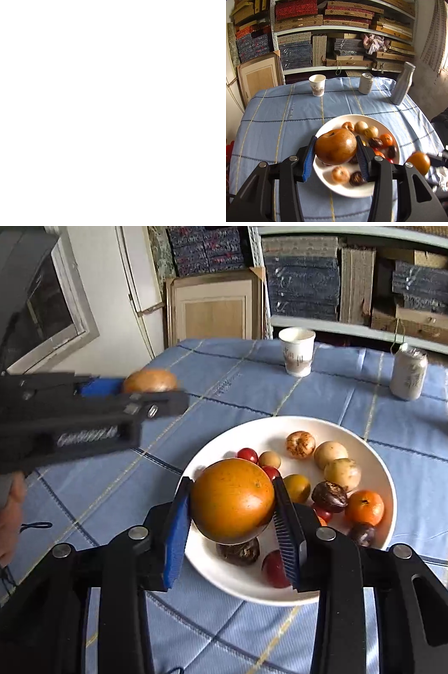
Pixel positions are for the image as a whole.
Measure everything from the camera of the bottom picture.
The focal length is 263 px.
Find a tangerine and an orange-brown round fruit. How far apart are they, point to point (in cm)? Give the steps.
Tangerine: pixel (364, 507), depth ≈ 23.4 cm
Orange-brown round fruit: pixel (234, 501), depth ≈ 9.7 cm
Difference in the image plane ≈ 14.6 cm
Depth difference = 23.4 - 9.7 = 13.7 cm
Total distance = √(difference in the image plane² + depth difference²) = √(14.6² + 13.7²) = 20.0 cm
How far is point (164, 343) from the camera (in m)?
1.69
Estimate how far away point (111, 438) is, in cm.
10.4
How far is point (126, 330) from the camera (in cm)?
140.2
